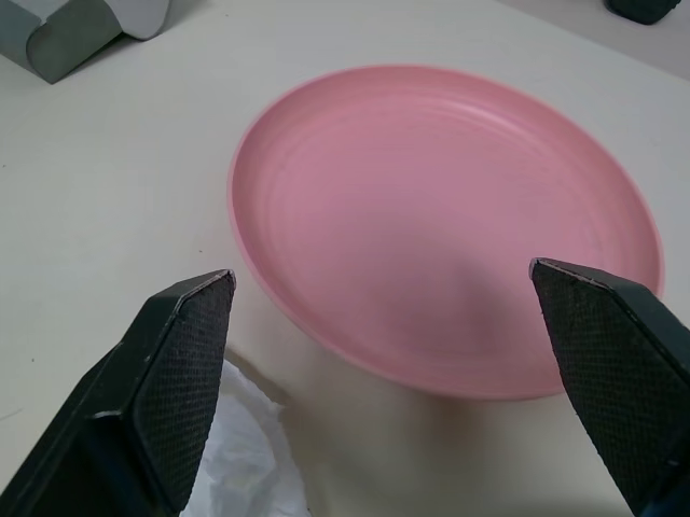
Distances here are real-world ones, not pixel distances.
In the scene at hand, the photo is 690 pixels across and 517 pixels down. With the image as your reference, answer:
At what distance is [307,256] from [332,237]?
16 mm

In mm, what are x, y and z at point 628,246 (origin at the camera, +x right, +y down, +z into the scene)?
(132, -5, 194)

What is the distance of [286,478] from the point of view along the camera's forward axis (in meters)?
0.119

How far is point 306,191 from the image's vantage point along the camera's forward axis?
209mm

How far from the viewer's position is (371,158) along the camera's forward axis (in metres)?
0.229

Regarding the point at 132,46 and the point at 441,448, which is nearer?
the point at 441,448

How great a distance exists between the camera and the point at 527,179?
23.5 cm

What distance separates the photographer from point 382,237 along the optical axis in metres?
0.196

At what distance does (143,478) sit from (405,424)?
10.4 centimetres

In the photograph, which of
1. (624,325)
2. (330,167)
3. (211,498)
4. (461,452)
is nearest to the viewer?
(624,325)

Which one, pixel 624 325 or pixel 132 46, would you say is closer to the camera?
pixel 624 325

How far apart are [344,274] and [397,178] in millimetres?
70

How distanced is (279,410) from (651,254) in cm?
17.3

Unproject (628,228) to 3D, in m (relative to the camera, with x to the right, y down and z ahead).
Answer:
(0.136, -0.014, 0.199)

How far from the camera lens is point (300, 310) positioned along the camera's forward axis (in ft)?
0.524

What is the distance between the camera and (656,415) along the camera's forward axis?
6.2 cm

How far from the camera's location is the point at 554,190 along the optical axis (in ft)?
0.749
